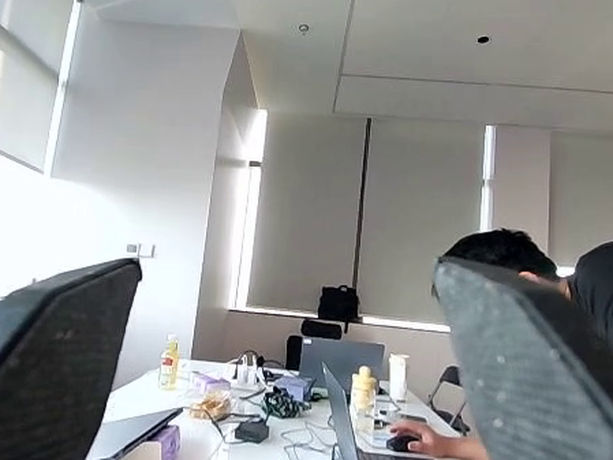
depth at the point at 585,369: 5.8cm
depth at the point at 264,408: 125.5cm
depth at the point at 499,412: 7.6cm
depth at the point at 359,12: 227.9cm
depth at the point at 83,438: 7.7cm
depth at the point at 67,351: 7.2cm
